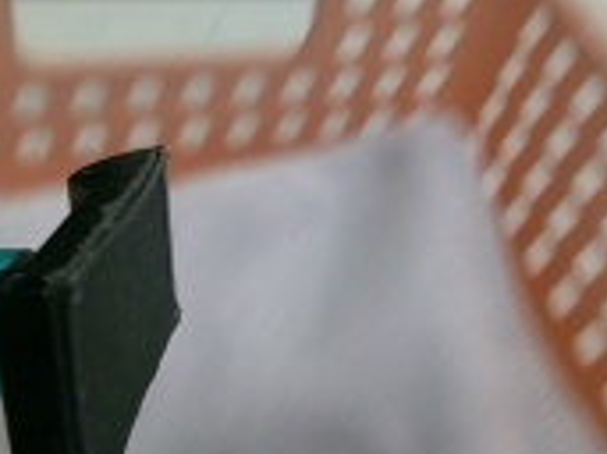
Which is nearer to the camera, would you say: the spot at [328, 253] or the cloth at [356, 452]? the cloth at [356, 452]
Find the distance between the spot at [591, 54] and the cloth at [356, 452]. 122 mm
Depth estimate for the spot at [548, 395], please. 220 mm
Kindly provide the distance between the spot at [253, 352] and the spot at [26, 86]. 97 mm
